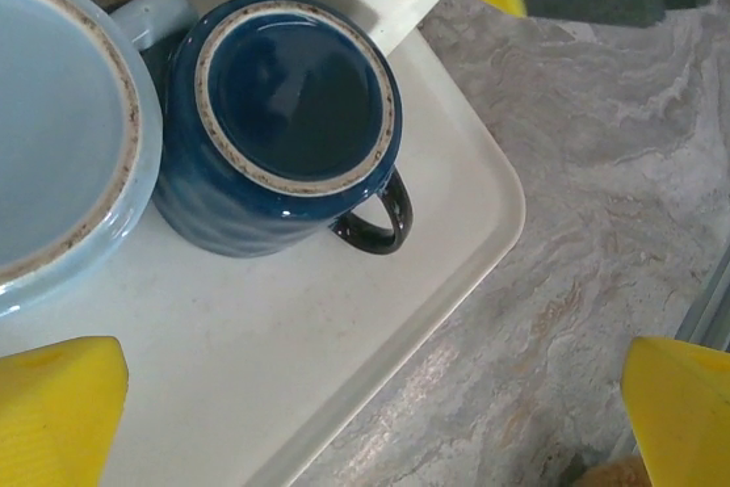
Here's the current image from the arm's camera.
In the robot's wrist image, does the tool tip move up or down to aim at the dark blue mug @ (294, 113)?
Up from the camera's view.

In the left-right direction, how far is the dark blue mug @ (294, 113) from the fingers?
Close to 2.6cm left.

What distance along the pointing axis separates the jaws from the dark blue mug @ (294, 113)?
Roughly 9.5cm.

